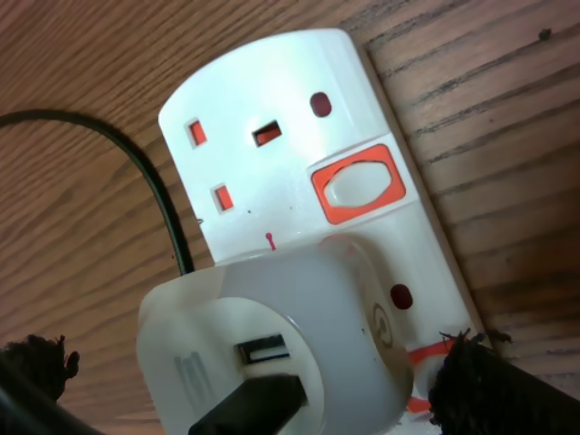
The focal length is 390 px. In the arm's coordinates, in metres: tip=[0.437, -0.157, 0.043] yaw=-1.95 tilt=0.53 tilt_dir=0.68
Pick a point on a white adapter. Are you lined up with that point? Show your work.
White adapter: pixel (272, 338)
Spot straight below the gripper: (255, 359)
Gap right in the picture ≈ 0.008 m
Gap up in the picture ≈ 0.012 m
Picture right, in the arm's axes = (cos(yaw), sin(yaw)) = (cos(-1.95), sin(-1.95)) = (-0.370, -0.929)
Picture up, in the arm's axes = (-sin(yaw), cos(yaw)) = (0.929, -0.370)
Move = gap right × picture right + gap up × picture up = 0.008 × (-0.370, -0.929) + 0.012 × (0.929, -0.370) = (0.008, -0.012) m
Target = tip + move = (0.437, -0.157) + (0.008, -0.012) = (0.445, -0.169) m
Distance to move = √(0.008² + (-0.012)²) = 0.014 m
Lined up (within 0.02 m)? 0.014 < 0.02, so yes
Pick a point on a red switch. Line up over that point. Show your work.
Red switch: pixel (359, 183)
Spot straight below the gripper: (255, 359)
Gap right in the picture ≈ 0.017 m
Gap up in the picture ≈ 0.041 m
Picture right, in the arm's axes = (cos(yaw), sin(yaw)) = (cos(-1.95), sin(-1.95)) = (-0.370, -0.929)
Picture up, in the arm's axes = (-sin(yaw), cos(yaw)) = (0.929, -0.370)
Move = gap right × picture right + gap up × picture up = 0.017 × (-0.370, -0.929) + 0.041 × (0.929, -0.370) = (0.032, -0.031) m
Target = tip + move = (0.437, -0.157) + (0.032, -0.031) = (0.469, -0.188) m
Distance to move = √(0.032² + (-0.031)²) = 0.045 m
Lined up already (within 0.02 m)? 0.045 ≥ 0.02, so no
